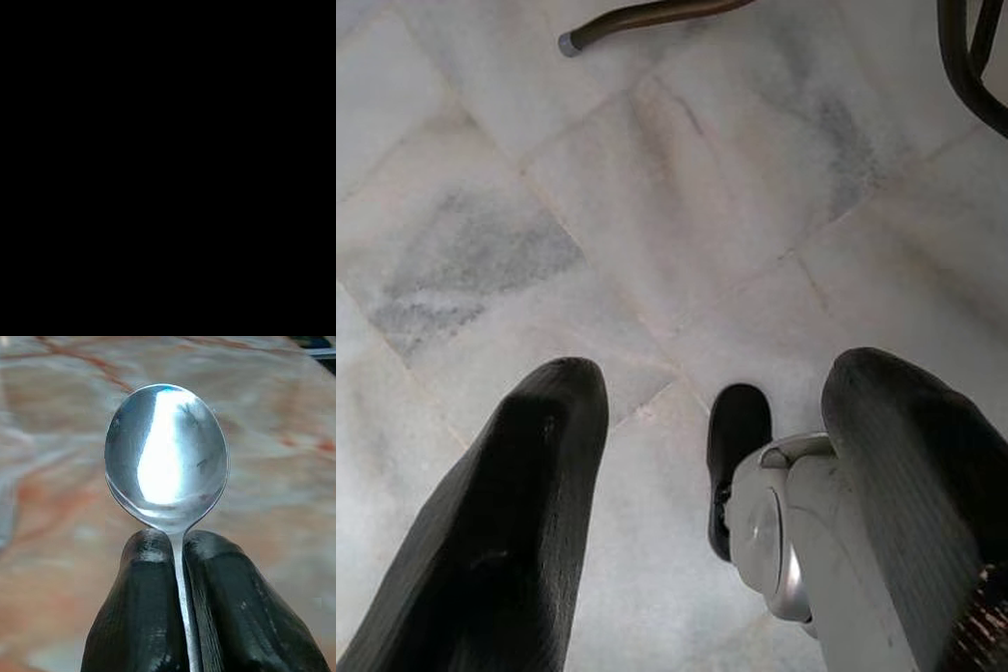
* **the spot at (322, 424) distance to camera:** 30.5 centimetres
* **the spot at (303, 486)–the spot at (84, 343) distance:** 40.2 centimetres
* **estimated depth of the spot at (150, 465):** 12.5 centimetres
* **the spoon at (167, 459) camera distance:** 12.6 centimetres
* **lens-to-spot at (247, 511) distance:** 20.7 centimetres
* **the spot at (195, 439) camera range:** 12.8 centimetres
